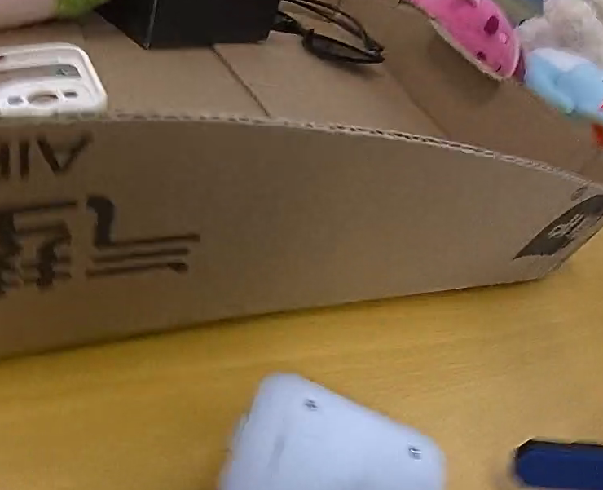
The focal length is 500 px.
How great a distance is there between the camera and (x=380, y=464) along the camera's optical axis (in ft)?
0.412

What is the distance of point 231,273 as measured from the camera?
14.0 centimetres

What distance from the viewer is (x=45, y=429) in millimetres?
117

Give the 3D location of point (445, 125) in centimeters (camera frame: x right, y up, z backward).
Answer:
(11.4, 9.7, -37.9)

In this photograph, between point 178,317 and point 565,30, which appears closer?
point 178,317

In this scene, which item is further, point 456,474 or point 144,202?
point 456,474

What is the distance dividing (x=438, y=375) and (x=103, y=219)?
0.147 metres

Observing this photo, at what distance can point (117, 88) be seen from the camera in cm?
24.5

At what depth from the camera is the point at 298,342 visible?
175 millimetres

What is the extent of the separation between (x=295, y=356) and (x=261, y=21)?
0.258 m

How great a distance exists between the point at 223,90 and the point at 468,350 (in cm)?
19.2

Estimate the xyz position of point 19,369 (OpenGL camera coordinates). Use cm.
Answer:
(-8.1, -3.3, -12.5)

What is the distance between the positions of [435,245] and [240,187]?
0.093m

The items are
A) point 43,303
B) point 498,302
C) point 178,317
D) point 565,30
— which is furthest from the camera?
point 565,30

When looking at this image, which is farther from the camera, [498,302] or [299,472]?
[498,302]

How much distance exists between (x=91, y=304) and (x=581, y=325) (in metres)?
0.291

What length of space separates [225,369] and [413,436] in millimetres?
63

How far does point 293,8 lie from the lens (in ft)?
1.482

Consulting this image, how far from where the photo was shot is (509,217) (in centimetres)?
18.8

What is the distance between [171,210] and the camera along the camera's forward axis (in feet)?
0.354

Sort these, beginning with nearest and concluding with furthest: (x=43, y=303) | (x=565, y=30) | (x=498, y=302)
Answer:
(x=43, y=303)
(x=498, y=302)
(x=565, y=30)

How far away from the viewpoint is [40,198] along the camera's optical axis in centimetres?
8.7

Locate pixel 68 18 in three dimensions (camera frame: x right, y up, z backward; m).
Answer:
(-0.142, 0.161, -0.287)
